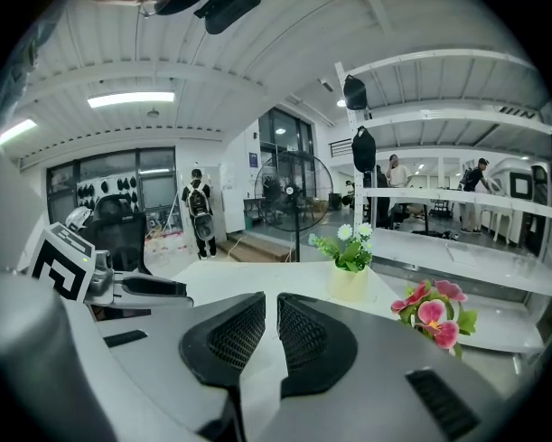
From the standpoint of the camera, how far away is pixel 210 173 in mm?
2756

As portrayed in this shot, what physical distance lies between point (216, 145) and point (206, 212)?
6.882 ft

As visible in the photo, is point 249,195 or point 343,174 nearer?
point 249,195

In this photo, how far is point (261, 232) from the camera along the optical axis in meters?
2.980

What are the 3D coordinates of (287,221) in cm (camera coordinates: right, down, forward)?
(11.9, 0.0, 137.0)

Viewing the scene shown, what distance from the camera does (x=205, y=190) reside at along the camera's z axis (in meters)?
2.139

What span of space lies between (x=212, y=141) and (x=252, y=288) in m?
3.762

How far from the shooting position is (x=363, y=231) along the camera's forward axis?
25.9 cm

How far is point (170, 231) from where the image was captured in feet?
8.914

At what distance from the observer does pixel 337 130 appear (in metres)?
6.277

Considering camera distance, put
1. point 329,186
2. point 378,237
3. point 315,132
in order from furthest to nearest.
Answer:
point 315,132 > point 329,186 > point 378,237

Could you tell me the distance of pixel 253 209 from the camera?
3896 millimetres

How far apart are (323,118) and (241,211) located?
258.34 inches

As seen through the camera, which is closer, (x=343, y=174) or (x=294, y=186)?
(x=294, y=186)

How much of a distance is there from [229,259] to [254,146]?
3.339 metres

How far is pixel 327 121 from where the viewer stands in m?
6.121

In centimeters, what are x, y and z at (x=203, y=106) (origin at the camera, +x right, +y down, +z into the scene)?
(-131.1, -212.9, 189.5)

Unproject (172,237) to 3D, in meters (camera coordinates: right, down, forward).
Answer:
(-2.116, 0.321, 2.350)

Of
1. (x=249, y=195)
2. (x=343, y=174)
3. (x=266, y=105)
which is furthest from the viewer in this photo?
(x=343, y=174)

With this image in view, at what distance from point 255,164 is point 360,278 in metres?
4.167

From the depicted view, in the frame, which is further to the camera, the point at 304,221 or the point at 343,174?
the point at 343,174

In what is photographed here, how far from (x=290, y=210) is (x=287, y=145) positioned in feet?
16.020

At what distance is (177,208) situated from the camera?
2.805 meters
